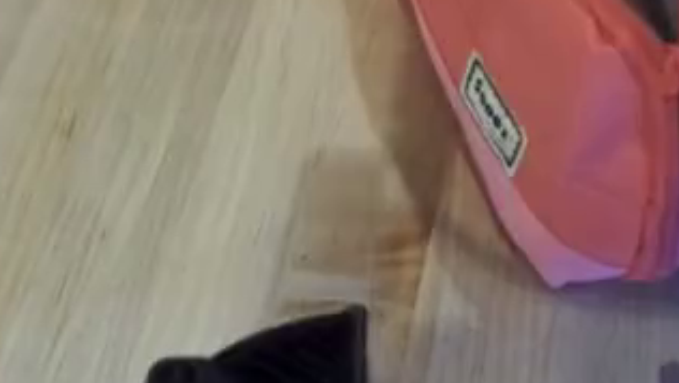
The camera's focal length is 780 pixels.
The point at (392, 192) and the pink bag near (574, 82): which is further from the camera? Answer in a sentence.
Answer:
From the camera's viewpoint, the farther of the point at (392, 192) and the pink bag near (574, 82) is the point at (392, 192).
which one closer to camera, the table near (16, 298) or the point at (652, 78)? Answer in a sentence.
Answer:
Between the table near (16, 298) and the point at (652, 78), the lens is nearest to the point at (652, 78).
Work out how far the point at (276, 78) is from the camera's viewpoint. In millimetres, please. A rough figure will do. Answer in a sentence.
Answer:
In this image, the depth of the point at (276, 78) is roughly 313mm.
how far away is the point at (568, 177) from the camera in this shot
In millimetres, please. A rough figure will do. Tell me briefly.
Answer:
The point at (568, 177) appears at a camera distance of 207mm.
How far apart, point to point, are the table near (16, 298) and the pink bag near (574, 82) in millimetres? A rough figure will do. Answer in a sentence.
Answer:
Taking depth into account, the table near (16, 298) and the pink bag near (574, 82) are 206mm apart.
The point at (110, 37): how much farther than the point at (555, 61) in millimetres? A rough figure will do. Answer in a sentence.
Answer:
Subtracting the depth of the point at (555, 61) from that of the point at (110, 37) gives 131mm.
